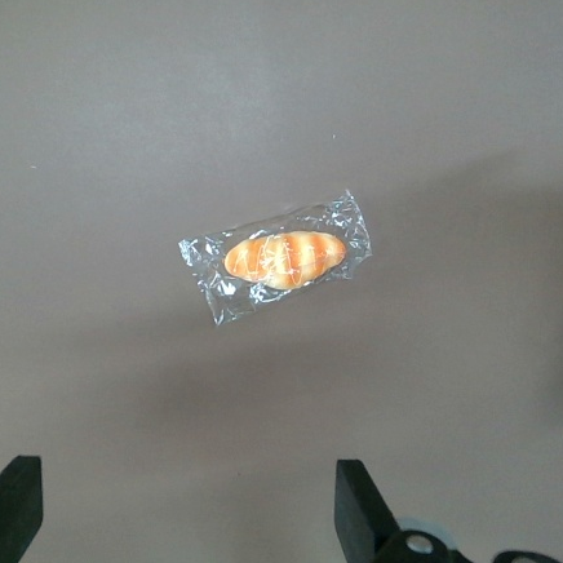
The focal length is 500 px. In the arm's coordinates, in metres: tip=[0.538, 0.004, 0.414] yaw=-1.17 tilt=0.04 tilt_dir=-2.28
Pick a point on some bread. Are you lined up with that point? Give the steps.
Bread: at (283, 261)
Where the gripper would land: (202, 252)
Gap right in the image ≈ 0.089 m
Gap up in the image ≈ -0.007 m
Image right, in the arm's axes = (cos(yaw), sin(yaw)) = (cos(-1.17), sin(-1.17)) = (0.390, -0.921)
Image up, in the arm's axes = (-sin(yaw), cos(yaw)) = (0.921, 0.390)
Move = gap right × image right + gap up × image up = 0.089 × (0.390, -0.921) + (-0.007) × (0.921, 0.390) = (0.028, -0.085) m
Target = tip + move = (0.538, 0.004) + (0.028, -0.085) = (0.566, -0.081) m
Distance to move = √(0.028² + (-0.085)²) = 0.089 m
Lined up (within 0.02 m)? 0.089 ≥ 0.02, so no
